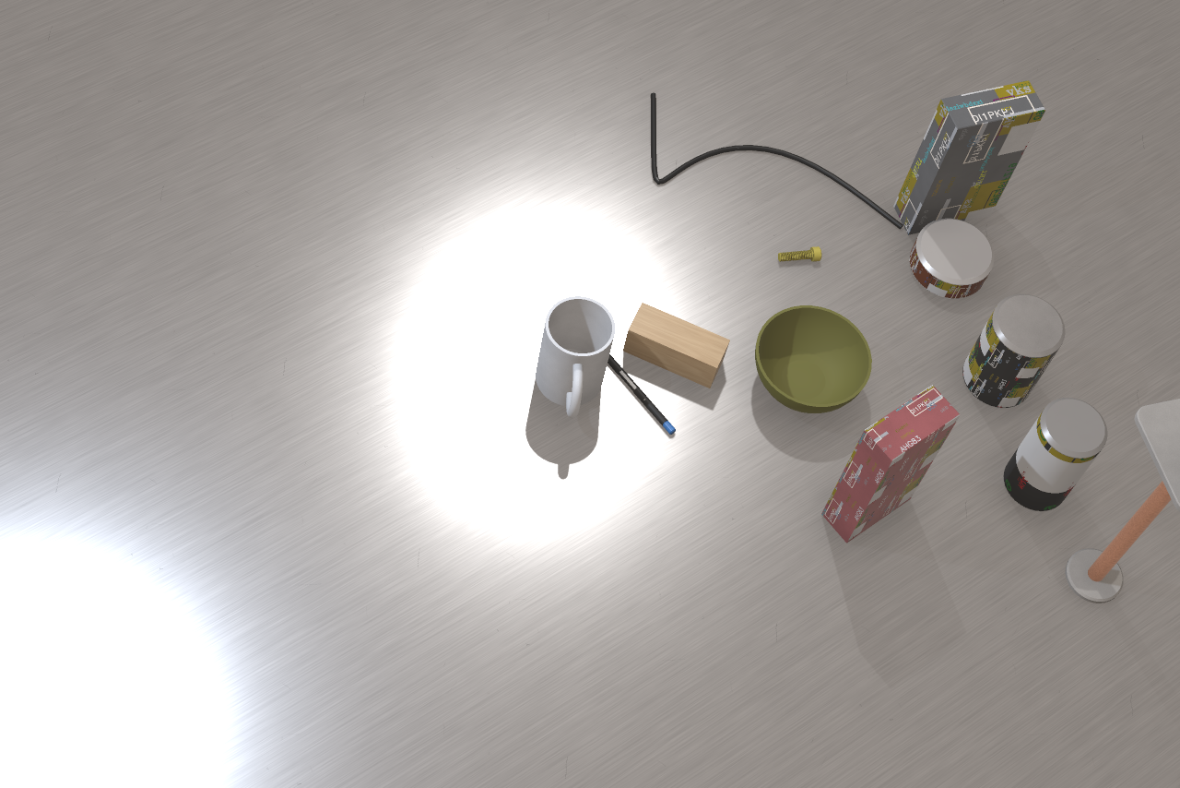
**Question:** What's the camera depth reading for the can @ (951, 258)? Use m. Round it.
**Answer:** ~2.0 m.

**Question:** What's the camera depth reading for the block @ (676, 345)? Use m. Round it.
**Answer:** ~1.9 m.

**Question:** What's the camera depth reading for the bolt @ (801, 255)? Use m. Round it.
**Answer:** ~2.0 m.

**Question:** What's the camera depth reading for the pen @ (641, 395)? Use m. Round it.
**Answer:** ~1.9 m.

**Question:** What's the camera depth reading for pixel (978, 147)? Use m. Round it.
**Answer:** ~1.9 m.

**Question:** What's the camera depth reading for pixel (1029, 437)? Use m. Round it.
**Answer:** ~1.8 m.

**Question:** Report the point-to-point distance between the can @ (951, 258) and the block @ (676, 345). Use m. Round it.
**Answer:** ~0.3 m.

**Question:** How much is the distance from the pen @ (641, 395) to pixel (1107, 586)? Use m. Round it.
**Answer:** ~0.5 m.

